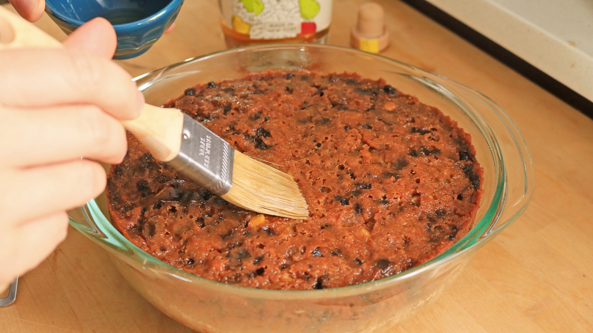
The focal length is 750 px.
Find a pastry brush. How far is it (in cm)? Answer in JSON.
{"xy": [216, 163], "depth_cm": 38.8}
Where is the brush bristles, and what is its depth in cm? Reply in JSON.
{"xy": [265, 189], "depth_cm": 41.4}
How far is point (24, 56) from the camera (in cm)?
30.6
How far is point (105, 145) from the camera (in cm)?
32.7
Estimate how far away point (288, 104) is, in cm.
50.6
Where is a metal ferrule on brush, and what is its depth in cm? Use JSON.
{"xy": [204, 157], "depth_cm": 38.2}
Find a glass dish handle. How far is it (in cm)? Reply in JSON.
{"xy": [511, 164], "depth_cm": 44.2}
